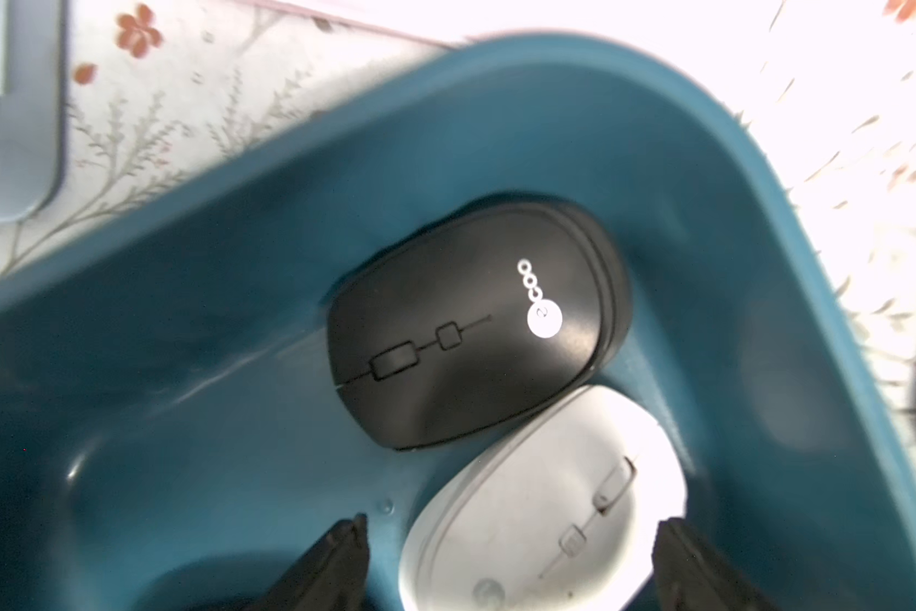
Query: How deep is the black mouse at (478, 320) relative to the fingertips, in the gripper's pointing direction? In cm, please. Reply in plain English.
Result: For the fingertips to be even with the black mouse at (478, 320), the arm must advance 3.0 centimetres.
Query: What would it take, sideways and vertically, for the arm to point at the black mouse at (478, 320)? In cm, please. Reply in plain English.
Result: Aligning the claw with the black mouse at (478, 320) in the end effector's frame takes 0.7 centimetres left and 4.4 centimetres up.
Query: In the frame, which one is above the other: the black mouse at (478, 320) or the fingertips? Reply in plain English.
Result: In the frame, the black mouse at (478, 320) is above the fingertips.
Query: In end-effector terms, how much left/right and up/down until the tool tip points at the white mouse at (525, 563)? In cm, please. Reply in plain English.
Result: Aiming the tool tip at the white mouse at (525, 563) without moving forward requires 0.6 centimetres right and 0.9 centimetres down.
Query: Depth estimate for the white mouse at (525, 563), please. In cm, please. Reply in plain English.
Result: Measured from the camera, the white mouse at (525, 563) is 9.9 centimetres away.
